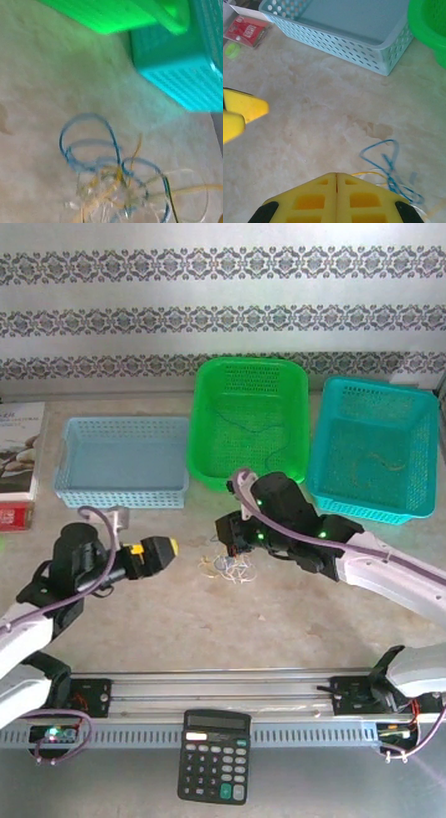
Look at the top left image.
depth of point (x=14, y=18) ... 29.3 centimetres.
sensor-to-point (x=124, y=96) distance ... 43.6 centimetres.
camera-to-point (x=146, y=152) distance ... 44.7 centimetres.
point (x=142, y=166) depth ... 42.7 centimetres.
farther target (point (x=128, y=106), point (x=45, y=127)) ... Point (x=128, y=106).
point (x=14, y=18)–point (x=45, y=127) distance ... 10.3 centimetres.
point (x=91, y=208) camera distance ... 31.7 centimetres.
